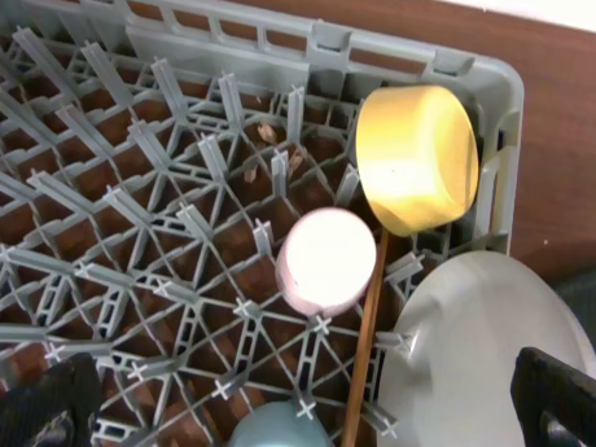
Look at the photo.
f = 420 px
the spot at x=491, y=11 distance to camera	457 mm
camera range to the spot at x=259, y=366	341 mm
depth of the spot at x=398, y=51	321 mm
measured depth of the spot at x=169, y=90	357 mm
